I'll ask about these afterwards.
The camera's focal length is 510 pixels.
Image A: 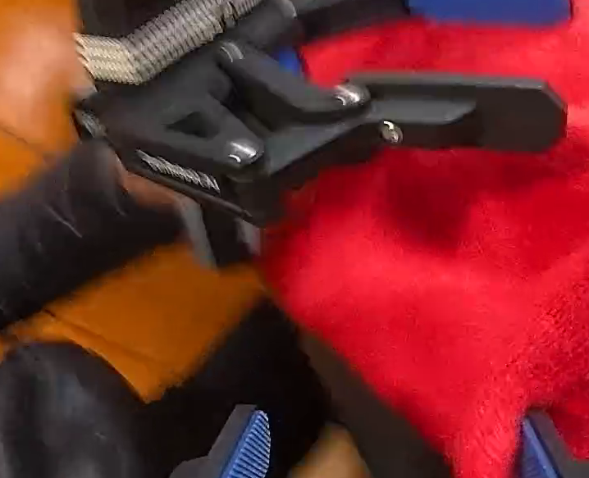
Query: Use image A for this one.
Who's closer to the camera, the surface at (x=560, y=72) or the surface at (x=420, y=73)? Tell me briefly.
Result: The surface at (x=420, y=73).
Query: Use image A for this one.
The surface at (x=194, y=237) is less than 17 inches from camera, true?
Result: Yep
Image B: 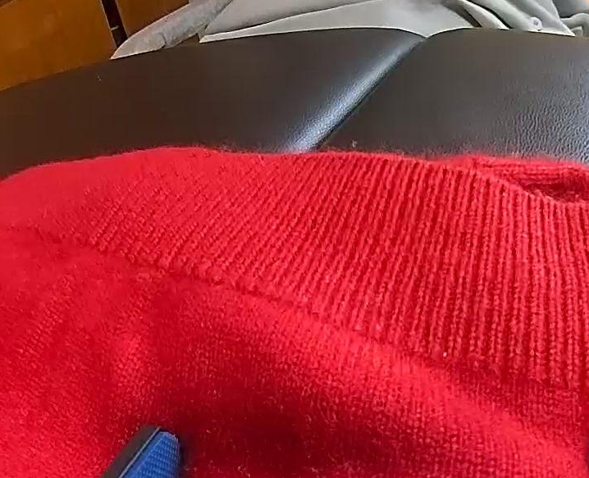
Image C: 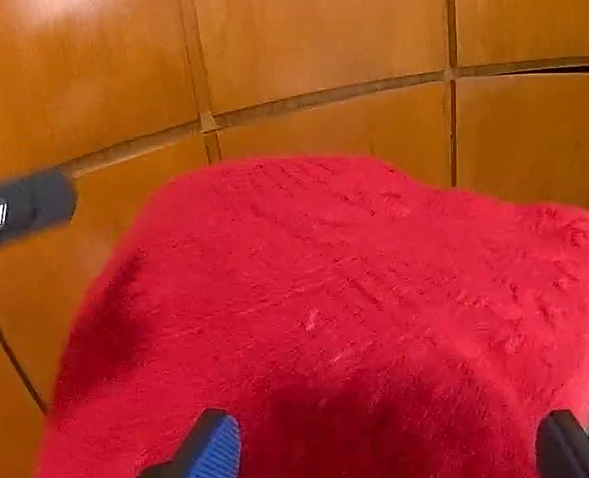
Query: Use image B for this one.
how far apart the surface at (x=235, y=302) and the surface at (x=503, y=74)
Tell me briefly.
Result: The distance is about 10.4 inches.
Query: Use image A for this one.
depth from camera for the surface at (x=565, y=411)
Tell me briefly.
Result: Estimated at 4.3 inches.
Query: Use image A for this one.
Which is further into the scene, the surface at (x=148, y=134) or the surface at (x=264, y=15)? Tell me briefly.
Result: The surface at (x=264, y=15) is further away.
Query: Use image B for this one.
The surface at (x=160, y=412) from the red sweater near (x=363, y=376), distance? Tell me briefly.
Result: It comes to 2.0 inches.
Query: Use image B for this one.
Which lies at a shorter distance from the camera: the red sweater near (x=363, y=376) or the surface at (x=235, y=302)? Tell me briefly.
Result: The red sweater near (x=363, y=376), it seems.
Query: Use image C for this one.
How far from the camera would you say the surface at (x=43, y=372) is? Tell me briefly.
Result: That's 28.1 inches.
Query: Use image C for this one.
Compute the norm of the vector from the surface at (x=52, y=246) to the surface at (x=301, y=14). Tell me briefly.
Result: About 18.4 inches, straight-line.
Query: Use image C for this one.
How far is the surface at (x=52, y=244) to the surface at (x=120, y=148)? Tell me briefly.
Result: Around 6.6 inches, point to point.
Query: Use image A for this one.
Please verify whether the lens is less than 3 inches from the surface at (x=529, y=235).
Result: Nope
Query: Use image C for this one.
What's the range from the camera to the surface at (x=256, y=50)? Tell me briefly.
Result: Roughly 25.5 inches.
